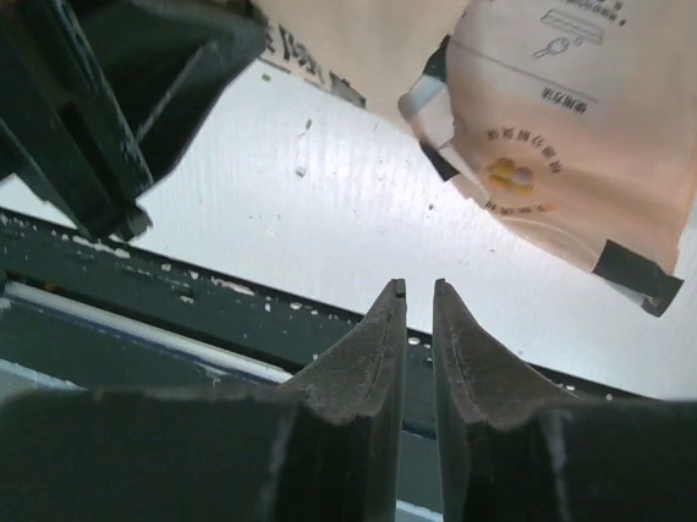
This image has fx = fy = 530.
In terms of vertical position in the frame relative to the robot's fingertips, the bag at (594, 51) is further up.
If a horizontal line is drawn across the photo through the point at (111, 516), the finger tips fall above it.
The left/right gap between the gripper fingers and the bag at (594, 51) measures 7 centimetres to the right.
